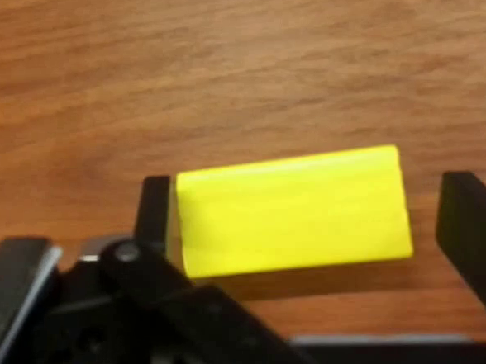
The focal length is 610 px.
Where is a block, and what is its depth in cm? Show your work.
Position in the image: (295, 215)
Opposite edges: (286, 160), (299, 266)
Size in pixels = √((299 − 286)² + (266 − 160)²) = 107 px
True size ≈ 3.0 cm
Distance from the camera = focal length × true size ÷ size in pixels = 610 × 3.0 ÷ 107 = 17.1 cm
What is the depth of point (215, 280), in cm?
19.8
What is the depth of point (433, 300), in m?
0.18
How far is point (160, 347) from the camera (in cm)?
9.3
